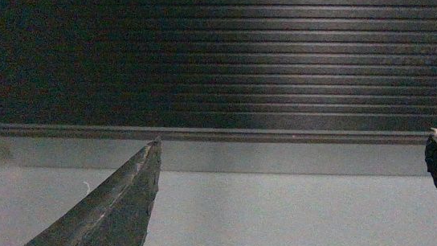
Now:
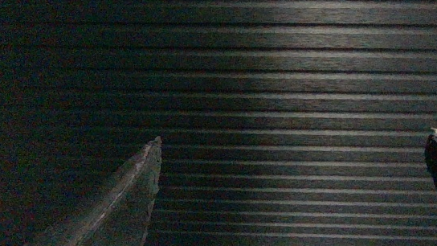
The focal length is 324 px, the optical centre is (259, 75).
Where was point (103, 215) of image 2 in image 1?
on the gripper
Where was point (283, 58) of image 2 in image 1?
[274, 0]
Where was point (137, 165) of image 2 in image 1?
on the gripper
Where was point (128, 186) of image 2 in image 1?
on the gripper
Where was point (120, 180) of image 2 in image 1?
on the gripper
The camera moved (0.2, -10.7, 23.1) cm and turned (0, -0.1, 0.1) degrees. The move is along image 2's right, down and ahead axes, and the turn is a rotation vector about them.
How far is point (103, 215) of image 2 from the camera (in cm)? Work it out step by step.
Same point in image 1: it moves with the camera, so can't triangulate
Depth by eye: about 7.0 cm
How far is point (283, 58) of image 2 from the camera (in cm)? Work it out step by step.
Same point in image 1: (274, 0)
Lens distortion: small
Without the rotation = (274, 0) rotated by (0, 0.1, -0.1) degrees = (274, 0)
Parallax in y = 0 - 58 = -58 px
Pixels from centre = 0 - 75 = -75 px
Depth = (focal length * move down - pixels from centre * move ahead) / parallax = (324 * (-10.7) - (-75) * 23.1) / (-58) = (-3466.8 - (-1732.5)) / (-58) = -1734.3 / (-58) = 29.9 cm
